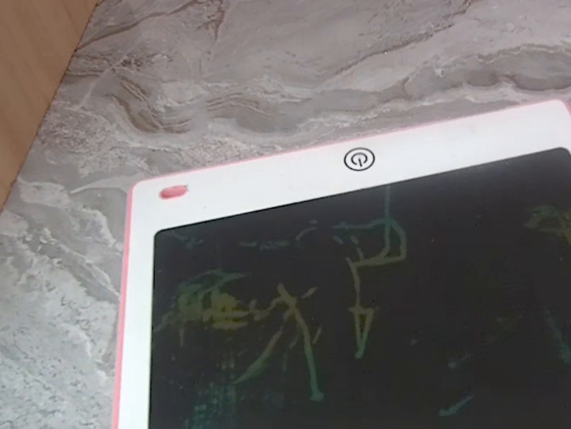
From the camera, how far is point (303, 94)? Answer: Roughly 286 mm.
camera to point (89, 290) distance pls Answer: Roughly 231 mm.
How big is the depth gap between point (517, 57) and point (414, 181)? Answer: Roughly 45 mm.
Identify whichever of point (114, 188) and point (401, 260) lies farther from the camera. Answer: Point (114, 188).
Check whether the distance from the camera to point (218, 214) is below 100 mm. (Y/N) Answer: N.
